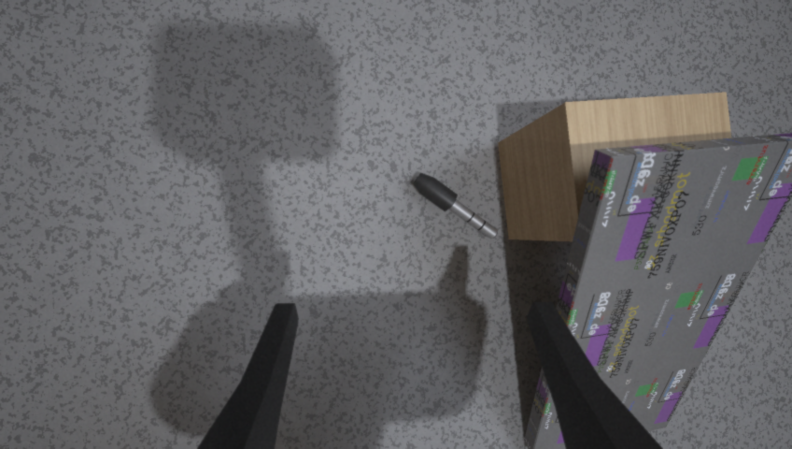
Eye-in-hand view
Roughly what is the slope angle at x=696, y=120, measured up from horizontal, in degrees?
0

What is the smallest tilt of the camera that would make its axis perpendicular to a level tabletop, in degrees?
8

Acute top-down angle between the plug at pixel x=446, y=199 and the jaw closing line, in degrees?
35

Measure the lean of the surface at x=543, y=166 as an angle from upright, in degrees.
0

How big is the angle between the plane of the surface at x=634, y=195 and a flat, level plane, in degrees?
29

